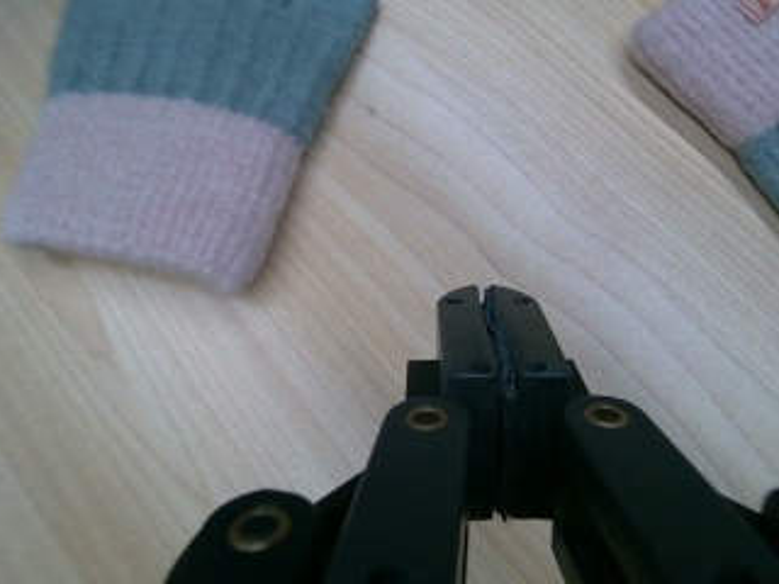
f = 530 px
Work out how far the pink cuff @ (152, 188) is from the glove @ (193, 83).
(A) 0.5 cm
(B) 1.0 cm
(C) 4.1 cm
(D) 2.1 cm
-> C
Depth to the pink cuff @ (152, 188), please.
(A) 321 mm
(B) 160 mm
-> B
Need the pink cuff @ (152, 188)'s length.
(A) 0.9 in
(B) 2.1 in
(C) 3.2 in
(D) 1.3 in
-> C
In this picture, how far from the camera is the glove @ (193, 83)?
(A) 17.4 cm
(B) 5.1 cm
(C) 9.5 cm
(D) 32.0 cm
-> A
